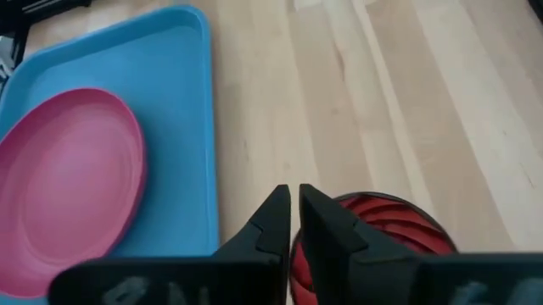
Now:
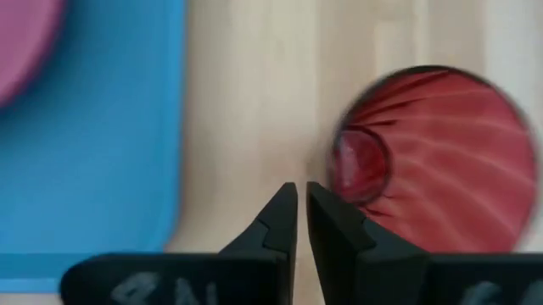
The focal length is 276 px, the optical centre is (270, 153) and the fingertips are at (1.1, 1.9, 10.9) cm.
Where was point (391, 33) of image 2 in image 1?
[375, 139]
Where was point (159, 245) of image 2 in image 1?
out of view
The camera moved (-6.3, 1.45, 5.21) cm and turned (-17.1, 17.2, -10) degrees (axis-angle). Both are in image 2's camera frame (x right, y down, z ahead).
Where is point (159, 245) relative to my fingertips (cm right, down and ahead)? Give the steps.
Match in image 1: out of view, so can't triangulate
Depth ≈ 20.0 cm
Right of the camera ≈ -8.2 cm
Down from the camera ≈ 6.7 cm
Offset = (right, down, depth) − fingertips = (-8.2, 6.7, 20.0) − (1.1, 1.9, 10.9) = (-9.3, 4.8, 9.1) cm
Between the fingers? no
